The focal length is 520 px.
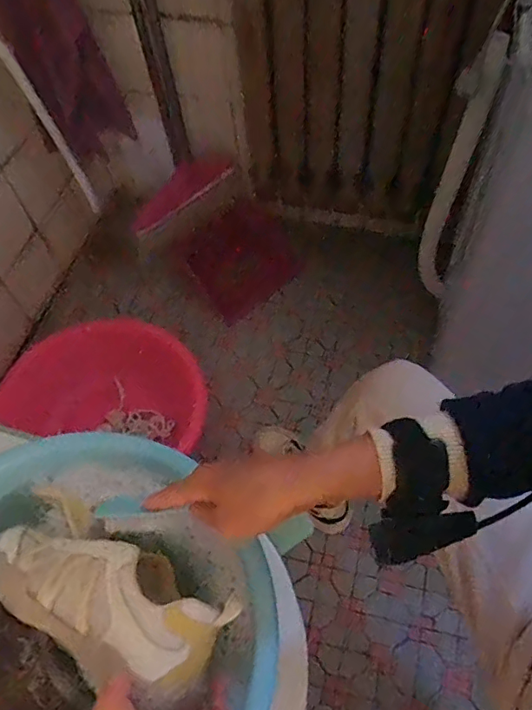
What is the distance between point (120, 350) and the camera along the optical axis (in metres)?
1.04

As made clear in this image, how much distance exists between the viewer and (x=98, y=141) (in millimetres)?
1016

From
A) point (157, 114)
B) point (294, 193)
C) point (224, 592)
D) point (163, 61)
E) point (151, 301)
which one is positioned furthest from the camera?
point (151, 301)

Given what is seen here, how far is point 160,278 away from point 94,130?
0.33m

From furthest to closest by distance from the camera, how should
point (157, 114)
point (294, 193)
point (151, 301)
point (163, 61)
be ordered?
point (151, 301), point (294, 193), point (157, 114), point (163, 61)

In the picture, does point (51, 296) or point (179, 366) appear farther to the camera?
point (51, 296)

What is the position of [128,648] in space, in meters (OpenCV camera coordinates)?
(-0.094, 0.204, 0.356)

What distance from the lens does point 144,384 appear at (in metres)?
1.06

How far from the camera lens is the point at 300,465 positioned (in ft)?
1.13

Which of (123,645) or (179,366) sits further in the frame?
(179,366)

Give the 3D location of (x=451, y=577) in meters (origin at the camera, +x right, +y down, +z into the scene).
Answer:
(0.186, 0.223, 0.501)

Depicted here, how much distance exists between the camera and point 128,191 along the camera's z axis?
1.12 metres

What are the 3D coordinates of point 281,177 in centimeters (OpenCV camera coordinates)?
(3.3, -35.5, 106.1)

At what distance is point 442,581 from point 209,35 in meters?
0.95

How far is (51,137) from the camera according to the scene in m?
0.98

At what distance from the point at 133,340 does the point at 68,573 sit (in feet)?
2.19

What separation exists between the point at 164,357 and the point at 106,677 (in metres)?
0.73

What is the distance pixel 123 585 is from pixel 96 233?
928 millimetres

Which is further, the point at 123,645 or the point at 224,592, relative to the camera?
the point at 224,592

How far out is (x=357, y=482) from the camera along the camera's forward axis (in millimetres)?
342

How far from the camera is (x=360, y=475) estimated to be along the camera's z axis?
13.43 inches

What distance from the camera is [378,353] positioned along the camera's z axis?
1045mm

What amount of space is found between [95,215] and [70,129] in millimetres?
191
